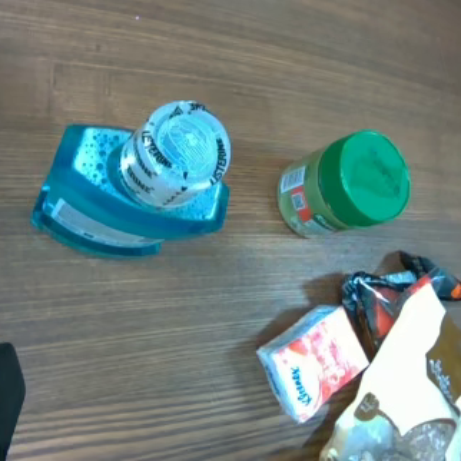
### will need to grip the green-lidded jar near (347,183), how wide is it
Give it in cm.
6.1

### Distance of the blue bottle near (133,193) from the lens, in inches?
6.6

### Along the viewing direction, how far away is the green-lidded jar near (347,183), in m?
0.308

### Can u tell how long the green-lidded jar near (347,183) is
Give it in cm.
10.0

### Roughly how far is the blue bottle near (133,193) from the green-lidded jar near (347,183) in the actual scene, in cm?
17.6

